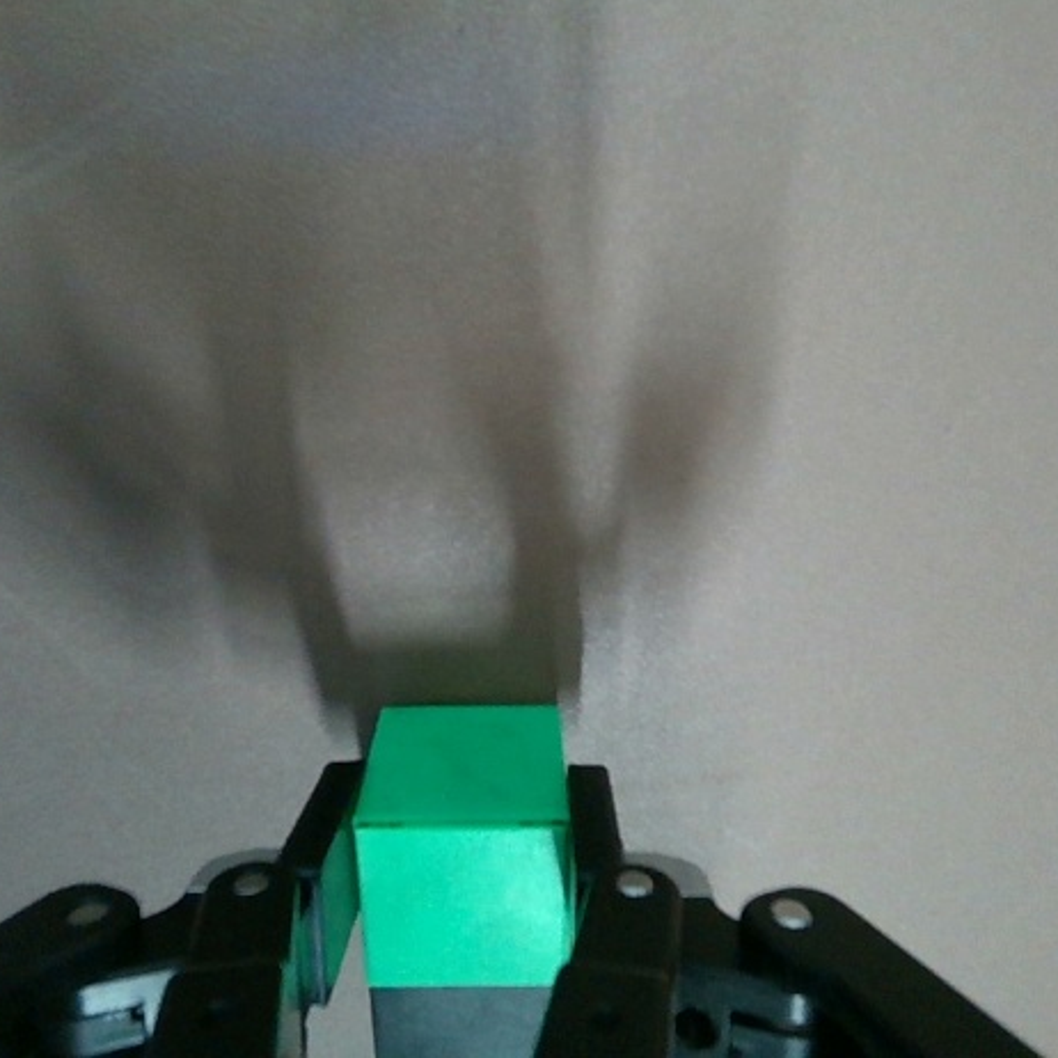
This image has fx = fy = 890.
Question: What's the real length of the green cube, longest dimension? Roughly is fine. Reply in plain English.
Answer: It's about 5 cm long.

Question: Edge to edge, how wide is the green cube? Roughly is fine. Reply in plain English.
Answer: roughly 3 cm

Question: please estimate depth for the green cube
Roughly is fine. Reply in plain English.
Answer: 14 cm or so.

